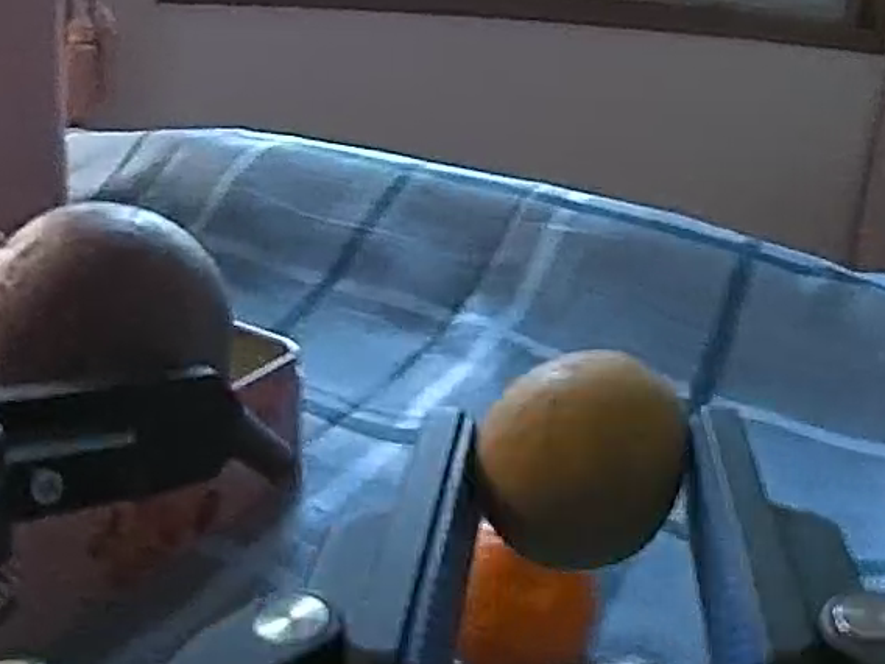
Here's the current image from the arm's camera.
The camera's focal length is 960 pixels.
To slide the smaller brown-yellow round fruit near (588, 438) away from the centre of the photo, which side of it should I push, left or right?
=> left
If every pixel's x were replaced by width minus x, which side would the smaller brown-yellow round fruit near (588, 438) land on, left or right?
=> left
